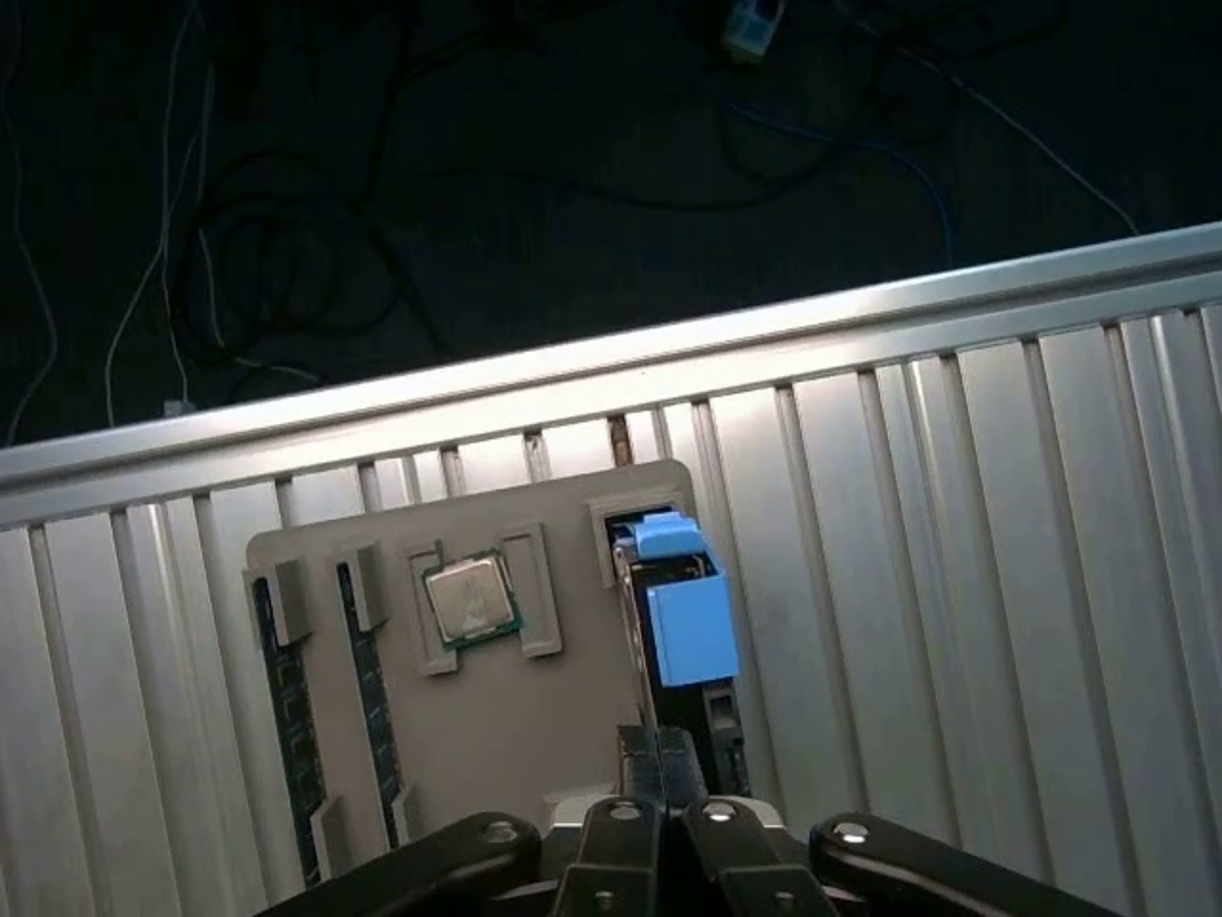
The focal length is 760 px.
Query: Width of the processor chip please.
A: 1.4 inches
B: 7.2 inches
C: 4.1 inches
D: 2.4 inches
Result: A
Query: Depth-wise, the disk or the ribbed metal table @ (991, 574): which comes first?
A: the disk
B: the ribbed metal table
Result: A
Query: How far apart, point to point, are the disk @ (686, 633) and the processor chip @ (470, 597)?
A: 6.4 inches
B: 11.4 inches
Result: A
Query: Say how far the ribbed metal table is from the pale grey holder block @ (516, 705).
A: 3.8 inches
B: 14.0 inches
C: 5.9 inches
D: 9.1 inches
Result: D
